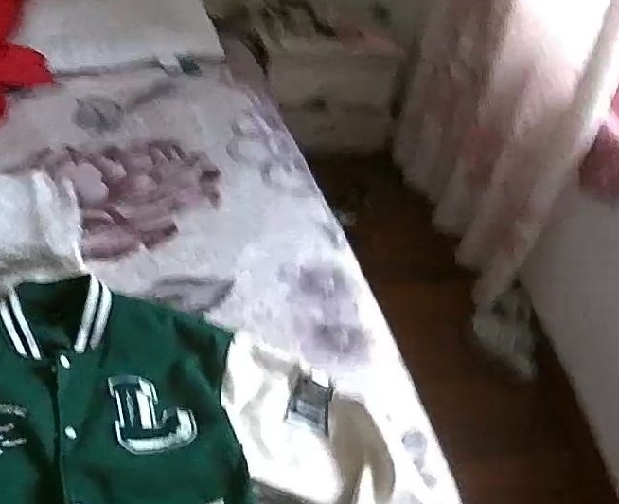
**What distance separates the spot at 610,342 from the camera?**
49.1 in

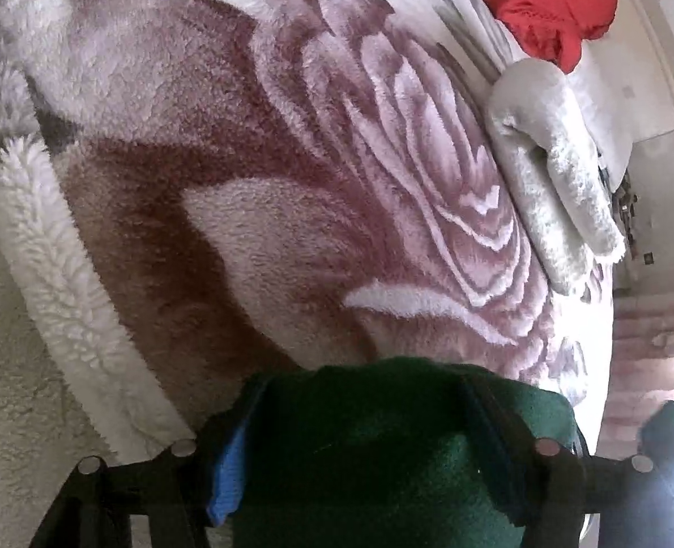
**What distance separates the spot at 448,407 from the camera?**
4.2 in

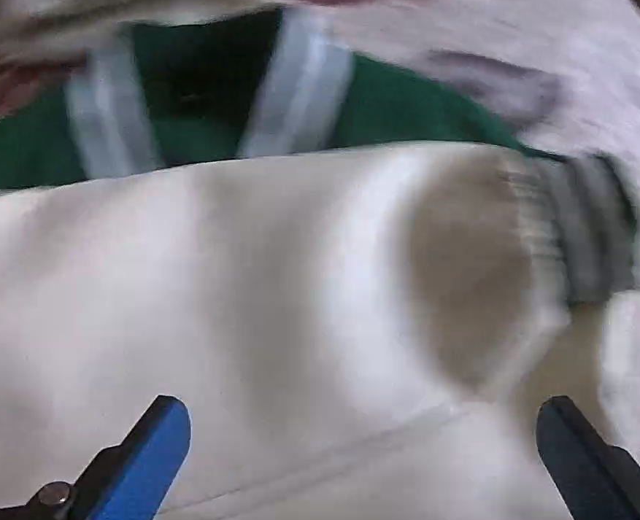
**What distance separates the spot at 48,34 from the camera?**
11.8 in

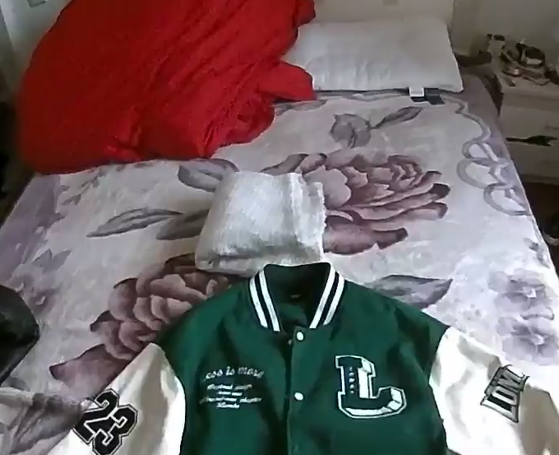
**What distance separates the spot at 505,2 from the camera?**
58.4 in

